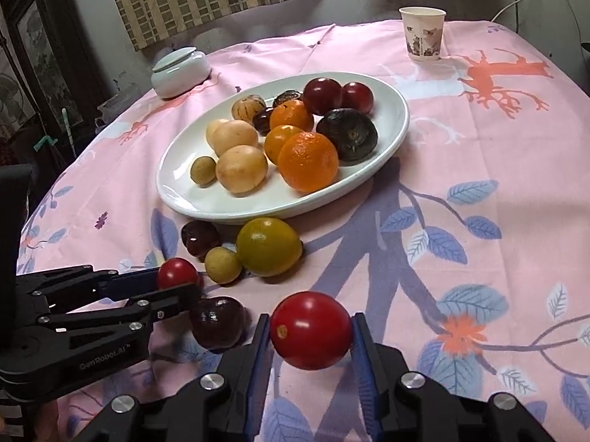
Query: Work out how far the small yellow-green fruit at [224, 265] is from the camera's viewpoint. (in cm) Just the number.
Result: 20.3
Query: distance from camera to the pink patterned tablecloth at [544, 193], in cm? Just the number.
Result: 18.3
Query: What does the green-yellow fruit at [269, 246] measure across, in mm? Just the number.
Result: 42
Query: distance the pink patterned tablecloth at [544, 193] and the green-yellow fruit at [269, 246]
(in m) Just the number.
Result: 0.205
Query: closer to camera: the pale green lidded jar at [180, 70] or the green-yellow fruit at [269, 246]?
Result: green-yellow fruit
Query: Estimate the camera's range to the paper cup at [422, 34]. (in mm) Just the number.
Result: 361
